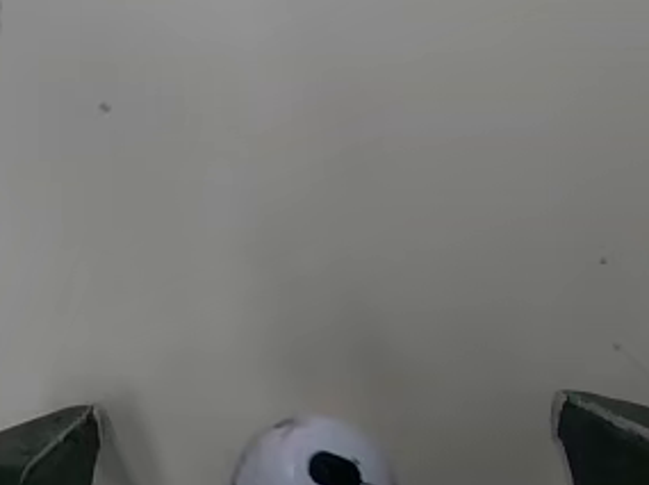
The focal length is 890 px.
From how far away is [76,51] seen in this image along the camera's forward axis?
10.1 centimetres

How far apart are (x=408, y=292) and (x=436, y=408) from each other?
0.54 inches

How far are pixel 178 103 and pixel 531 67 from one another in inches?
1.55

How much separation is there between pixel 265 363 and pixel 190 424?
11mm

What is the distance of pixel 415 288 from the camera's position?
0.102 metres

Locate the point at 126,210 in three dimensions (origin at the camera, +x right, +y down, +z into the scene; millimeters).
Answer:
(-23, -4, 101)

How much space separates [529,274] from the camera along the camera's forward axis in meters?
0.104

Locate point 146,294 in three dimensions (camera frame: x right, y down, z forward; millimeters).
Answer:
(-20, 6, 101)

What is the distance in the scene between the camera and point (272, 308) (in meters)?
0.101

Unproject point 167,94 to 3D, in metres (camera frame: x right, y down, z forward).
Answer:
(-0.018, -0.016, 0.101)

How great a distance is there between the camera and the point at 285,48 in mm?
101

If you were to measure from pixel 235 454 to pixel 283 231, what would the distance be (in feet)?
0.086

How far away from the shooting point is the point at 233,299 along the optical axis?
0.333 ft

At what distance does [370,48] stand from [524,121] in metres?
0.019

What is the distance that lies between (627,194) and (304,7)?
0.138ft

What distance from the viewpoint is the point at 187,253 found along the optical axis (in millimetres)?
101

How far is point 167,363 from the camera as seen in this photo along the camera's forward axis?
0.332 ft

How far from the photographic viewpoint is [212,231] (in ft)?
0.331
